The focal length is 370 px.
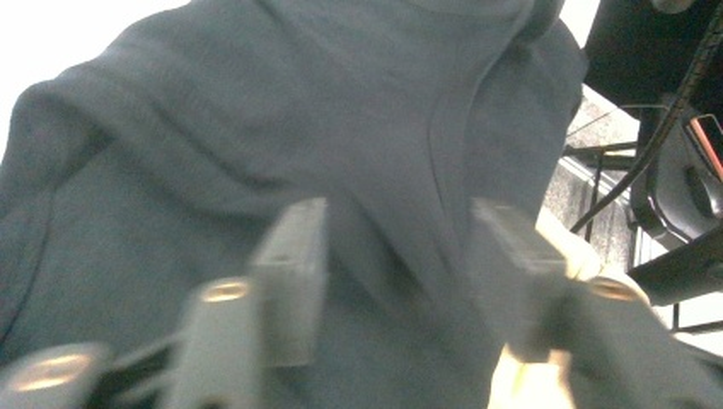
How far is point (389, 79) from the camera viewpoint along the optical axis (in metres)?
0.19

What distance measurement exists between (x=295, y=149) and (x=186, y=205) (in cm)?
4.9

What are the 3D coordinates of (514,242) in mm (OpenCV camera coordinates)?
(31, 8, 76)

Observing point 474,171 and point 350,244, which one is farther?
point 474,171

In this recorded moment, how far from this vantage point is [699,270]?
0.42m

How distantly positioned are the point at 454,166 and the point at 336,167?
0.185ft

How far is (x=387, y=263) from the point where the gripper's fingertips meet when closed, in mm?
45

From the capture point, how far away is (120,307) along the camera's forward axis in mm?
109

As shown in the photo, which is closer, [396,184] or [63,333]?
[63,333]

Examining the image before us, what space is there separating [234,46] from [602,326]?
174 mm

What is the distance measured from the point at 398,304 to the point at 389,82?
0.11 m

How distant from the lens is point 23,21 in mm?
168

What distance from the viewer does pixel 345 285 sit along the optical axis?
5.88 inches

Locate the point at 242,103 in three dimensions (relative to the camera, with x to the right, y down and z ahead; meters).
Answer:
(-0.051, -0.044, 0.159)

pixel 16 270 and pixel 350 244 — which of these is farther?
pixel 350 244

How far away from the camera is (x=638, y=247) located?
45.25 inches

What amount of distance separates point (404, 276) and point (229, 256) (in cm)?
7.0

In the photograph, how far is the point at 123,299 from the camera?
4.36 inches

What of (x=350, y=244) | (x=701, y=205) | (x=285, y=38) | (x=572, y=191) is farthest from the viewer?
(x=572, y=191)

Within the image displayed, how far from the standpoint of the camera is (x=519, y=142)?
0.20 meters

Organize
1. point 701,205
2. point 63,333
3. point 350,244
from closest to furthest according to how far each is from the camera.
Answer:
point 63,333 → point 350,244 → point 701,205

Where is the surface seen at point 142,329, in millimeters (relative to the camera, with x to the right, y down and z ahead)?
(-65, 37, 109)

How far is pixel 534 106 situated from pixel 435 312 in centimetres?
14.1

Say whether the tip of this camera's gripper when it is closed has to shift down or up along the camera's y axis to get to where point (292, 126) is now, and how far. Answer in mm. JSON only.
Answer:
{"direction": "up", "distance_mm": 42}

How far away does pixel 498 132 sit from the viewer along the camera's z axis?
0.20 m

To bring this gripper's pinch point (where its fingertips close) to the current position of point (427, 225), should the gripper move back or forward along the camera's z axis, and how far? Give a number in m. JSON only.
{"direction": "forward", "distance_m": 0.047}

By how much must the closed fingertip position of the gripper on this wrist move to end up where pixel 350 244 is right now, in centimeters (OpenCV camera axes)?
(-1.4, 0.9, 4.1)
